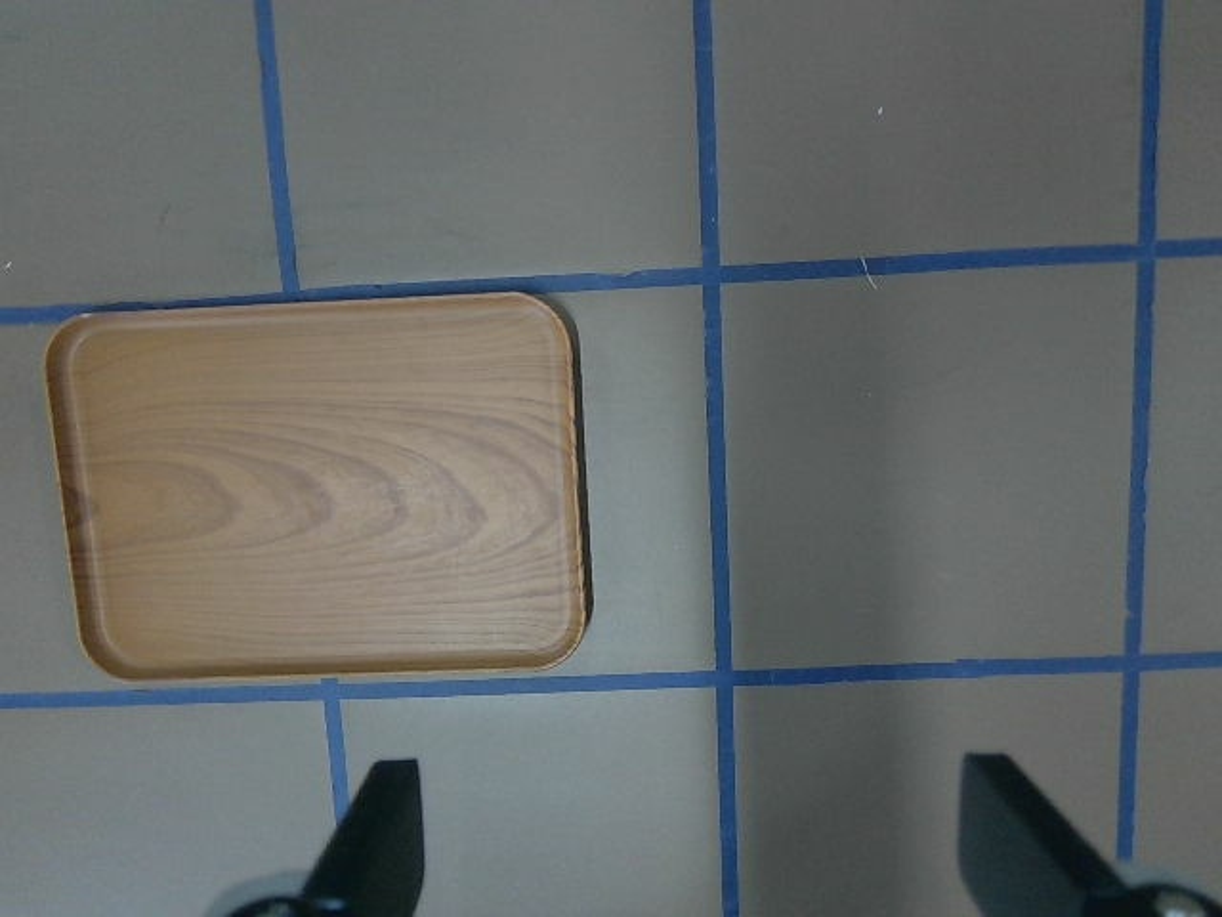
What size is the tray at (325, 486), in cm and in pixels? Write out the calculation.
True span ≈ 31.1 cm
Opposite edges: (64, 502), (577, 478)
Span in the image = √((577 − 64)² + (502 − 478)²) = 514 px
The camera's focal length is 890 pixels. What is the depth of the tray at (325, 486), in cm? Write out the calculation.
Distance from the camera = focal length × true span / span in the image = 890 × 31.1 / 514 = 53.9 cm
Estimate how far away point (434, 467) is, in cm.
52.5
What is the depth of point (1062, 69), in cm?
48.3
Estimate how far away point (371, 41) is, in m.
0.49
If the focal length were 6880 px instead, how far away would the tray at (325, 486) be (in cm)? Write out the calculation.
Distance from the camera = focal length × true span / span in the image = 6880 × 31.1 / 514 = 416.3 cm
